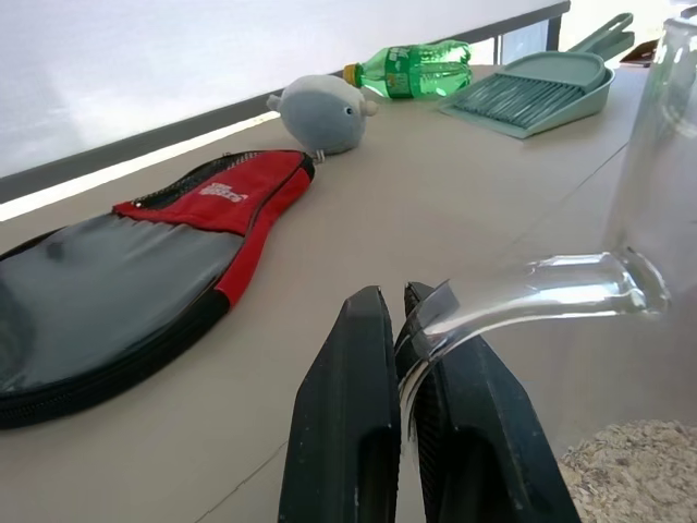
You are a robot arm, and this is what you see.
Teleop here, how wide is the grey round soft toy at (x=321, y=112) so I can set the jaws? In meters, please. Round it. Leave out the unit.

0.08

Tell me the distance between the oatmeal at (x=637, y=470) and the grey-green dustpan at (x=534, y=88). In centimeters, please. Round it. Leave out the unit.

41

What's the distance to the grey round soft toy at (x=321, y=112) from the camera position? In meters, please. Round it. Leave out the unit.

0.39

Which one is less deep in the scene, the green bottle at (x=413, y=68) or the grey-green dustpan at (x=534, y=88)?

grey-green dustpan

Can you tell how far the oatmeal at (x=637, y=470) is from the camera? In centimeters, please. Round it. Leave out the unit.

13

